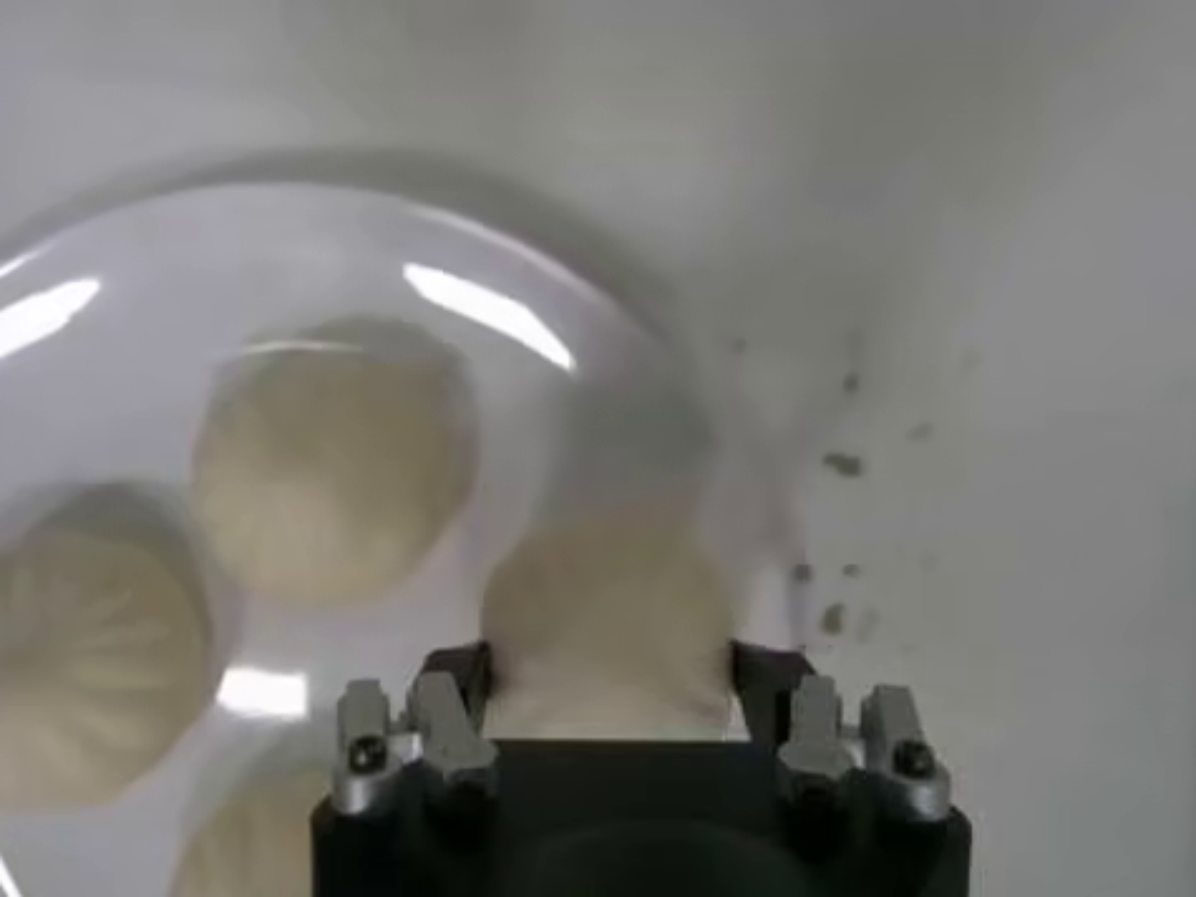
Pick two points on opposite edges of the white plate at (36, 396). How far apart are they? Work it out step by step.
True size ≈ 20.1 cm
Edge pixels: (12, 260), (318, 752)
Size in the image = sqrt((318 - 12)^2 + (752 - 260)^2) = 579 px
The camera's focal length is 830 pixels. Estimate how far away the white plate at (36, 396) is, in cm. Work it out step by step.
Depth = focal length * true size / size in the image = 830 * 20.1 / 579 = 28.8 cm
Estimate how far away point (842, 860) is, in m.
0.136
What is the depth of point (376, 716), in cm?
16.3
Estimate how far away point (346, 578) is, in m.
0.269
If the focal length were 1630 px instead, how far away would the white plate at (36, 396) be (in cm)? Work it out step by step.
Depth = focal length * true size / size in the image = 1630 * 20.1 / 579 = 56.6 cm
